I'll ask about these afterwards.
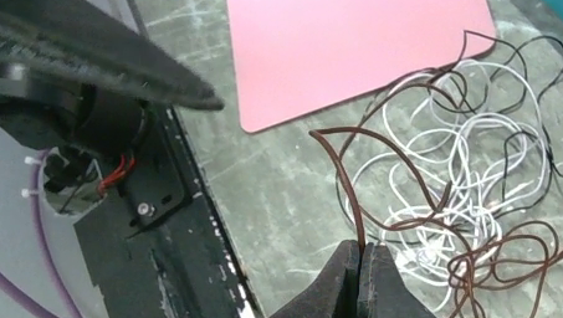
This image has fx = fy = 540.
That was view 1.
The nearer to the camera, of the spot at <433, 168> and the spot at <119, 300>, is the spot at <433, 168>.
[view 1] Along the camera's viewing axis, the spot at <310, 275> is 15.7 inches out.
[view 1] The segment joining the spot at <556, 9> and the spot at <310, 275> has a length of 10.3 inches.
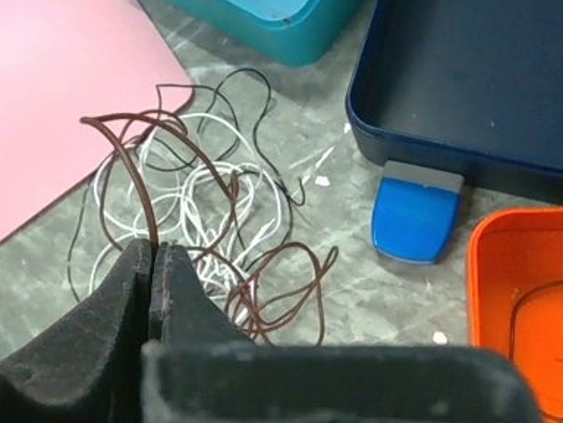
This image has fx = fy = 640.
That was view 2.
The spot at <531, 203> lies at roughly 14.7 inches from the camera.
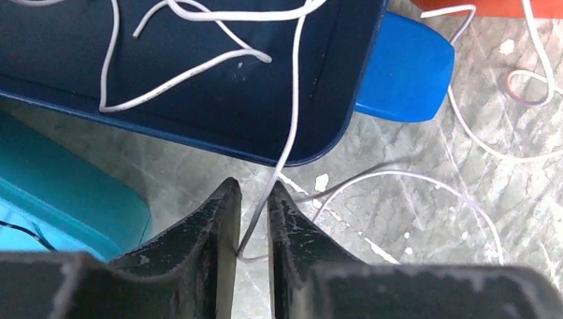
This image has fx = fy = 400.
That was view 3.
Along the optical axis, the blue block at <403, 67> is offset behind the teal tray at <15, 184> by 1.8 inches.
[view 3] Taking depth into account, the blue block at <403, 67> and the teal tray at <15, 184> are 5.8 inches apart.
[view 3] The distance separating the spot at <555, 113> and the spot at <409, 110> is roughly 3.7 inches.
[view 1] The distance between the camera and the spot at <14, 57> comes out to 5.3 inches.
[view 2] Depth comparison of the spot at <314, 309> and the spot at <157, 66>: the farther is the spot at <157, 66>.
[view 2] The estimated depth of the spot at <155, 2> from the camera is 18.2 inches.
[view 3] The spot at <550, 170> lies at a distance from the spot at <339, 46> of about 5.6 inches.
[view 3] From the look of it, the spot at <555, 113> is 8.2 inches from the camera.
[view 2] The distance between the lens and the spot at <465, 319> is 14.4 inches.
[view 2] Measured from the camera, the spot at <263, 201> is 16.1 inches away.
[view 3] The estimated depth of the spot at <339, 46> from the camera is 6.1 inches.
